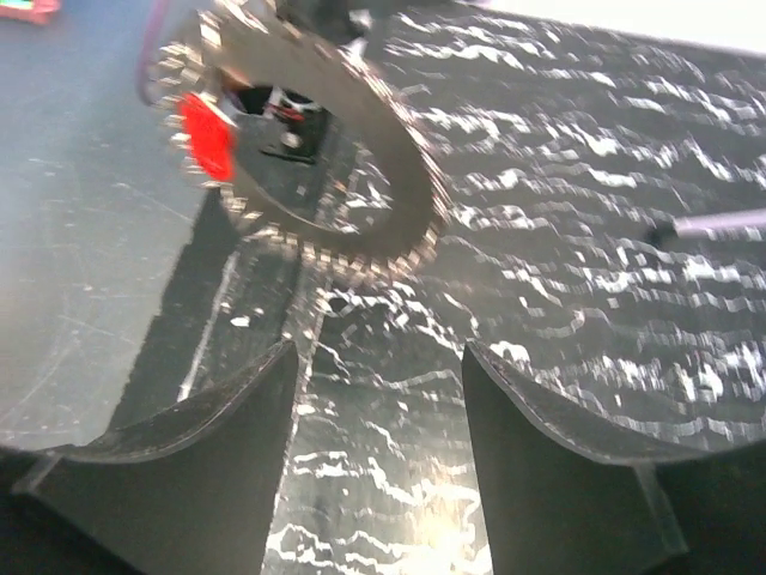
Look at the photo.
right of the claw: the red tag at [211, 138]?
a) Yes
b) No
b
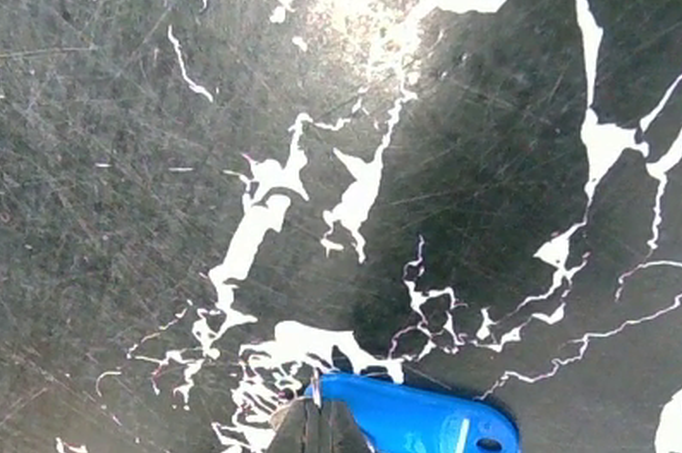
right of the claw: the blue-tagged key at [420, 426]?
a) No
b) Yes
b
